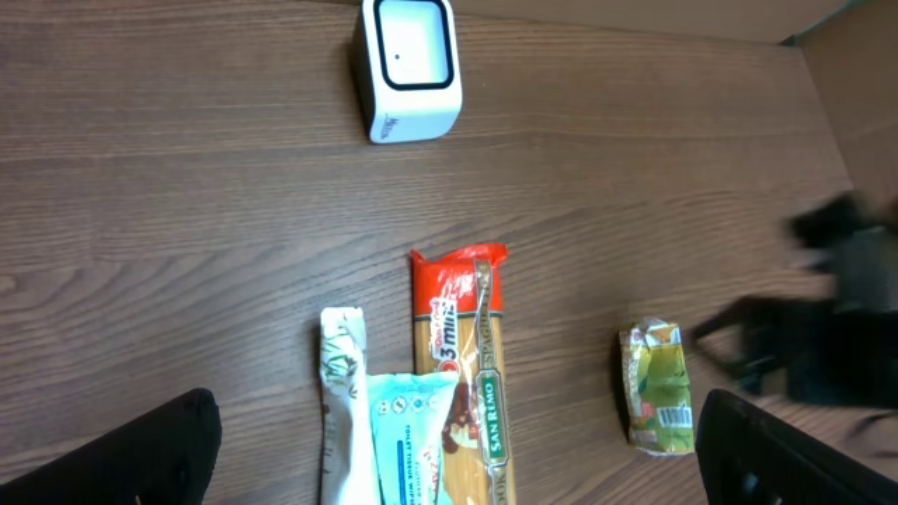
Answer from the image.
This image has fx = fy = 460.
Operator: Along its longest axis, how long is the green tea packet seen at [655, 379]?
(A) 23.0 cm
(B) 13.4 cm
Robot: B
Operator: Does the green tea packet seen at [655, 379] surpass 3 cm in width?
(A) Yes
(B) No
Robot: A
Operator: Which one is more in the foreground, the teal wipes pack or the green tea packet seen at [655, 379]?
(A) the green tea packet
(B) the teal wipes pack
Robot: B
